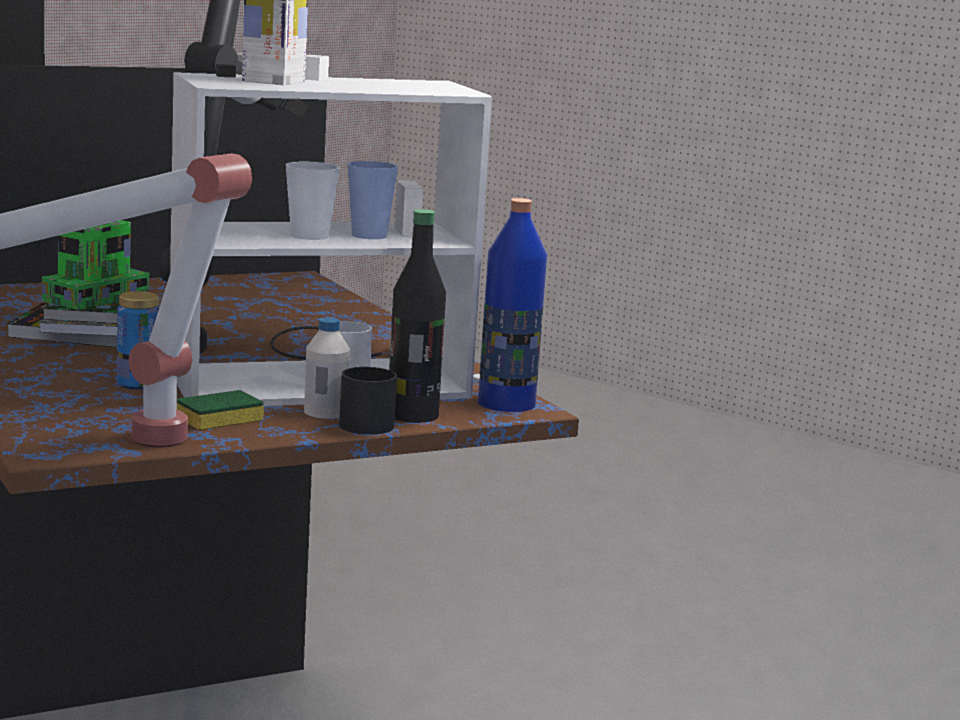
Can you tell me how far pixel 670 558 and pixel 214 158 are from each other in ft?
8.301

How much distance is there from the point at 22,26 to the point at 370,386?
1.679m

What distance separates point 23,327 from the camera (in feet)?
8.747

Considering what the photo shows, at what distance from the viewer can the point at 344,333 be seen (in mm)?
2431

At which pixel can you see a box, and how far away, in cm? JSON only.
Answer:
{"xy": [91, 291], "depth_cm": 265.4}

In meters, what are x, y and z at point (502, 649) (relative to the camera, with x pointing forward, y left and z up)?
(3.708, -0.051, -0.651)

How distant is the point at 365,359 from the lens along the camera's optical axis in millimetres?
2457

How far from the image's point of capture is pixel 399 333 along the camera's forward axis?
92.20 inches

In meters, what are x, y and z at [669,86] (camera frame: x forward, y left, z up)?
(5.550, -0.638, 0.921)

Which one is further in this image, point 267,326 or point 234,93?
point 267,326

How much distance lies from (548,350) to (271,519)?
2.736 meters

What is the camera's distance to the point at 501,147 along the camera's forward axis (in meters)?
6.009

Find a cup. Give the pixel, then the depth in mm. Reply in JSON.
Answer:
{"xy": [371, 197], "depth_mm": 2430}

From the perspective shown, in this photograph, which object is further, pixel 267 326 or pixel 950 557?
pixel 950 557

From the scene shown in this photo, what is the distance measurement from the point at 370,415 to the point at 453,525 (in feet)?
7.166

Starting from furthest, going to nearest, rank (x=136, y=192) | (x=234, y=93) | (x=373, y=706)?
(x=373, y=706) → (x=234, y=93) → (x=136, y=192)

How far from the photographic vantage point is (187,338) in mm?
2375

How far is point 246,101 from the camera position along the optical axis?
8.737 ft

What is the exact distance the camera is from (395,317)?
7.692 feet
